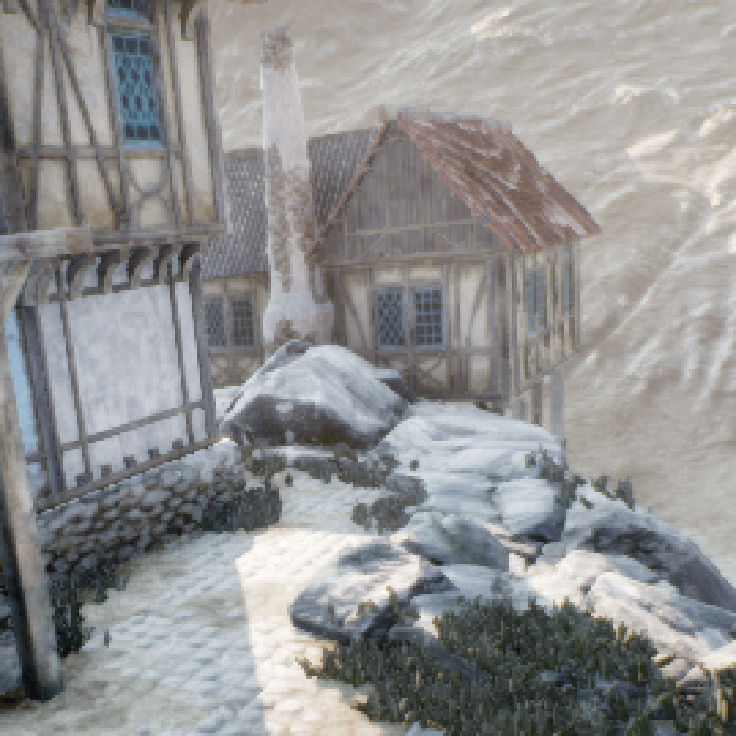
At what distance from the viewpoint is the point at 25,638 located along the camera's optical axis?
7.31m

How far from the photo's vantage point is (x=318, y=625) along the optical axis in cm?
853

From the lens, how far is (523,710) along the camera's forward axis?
666cm

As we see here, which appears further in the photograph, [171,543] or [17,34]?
[171,543]

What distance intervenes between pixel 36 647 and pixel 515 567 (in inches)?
199

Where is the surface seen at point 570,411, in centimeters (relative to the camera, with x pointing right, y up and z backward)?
(906, -221, -4258)

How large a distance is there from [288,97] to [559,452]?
33.4 feet

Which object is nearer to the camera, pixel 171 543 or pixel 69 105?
pixel 69 105

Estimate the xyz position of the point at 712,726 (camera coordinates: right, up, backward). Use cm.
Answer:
(245, -262, -661)

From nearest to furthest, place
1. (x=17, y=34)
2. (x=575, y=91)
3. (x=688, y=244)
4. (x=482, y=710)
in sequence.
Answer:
(x=482, y=710) < (x=17, y=34) < (x=688, y=244) < (x=575, y=91)

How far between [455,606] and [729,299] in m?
42.5

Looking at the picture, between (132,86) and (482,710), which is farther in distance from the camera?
(132,86)

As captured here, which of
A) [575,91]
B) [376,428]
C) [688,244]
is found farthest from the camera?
[575,91]

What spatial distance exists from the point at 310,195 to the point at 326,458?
7631mm

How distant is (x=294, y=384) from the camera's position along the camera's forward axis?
1600 centimetres

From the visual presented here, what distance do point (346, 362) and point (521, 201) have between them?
6.11 meters

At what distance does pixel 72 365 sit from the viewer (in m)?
10.3

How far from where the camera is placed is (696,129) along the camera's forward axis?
69367 mm

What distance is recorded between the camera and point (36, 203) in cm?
915

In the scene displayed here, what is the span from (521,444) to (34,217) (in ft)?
27.4

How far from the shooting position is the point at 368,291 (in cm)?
1981

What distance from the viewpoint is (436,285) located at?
19.2 metres

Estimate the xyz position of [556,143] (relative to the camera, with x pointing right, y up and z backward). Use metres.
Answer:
(13.88, 16.91, -72.50)
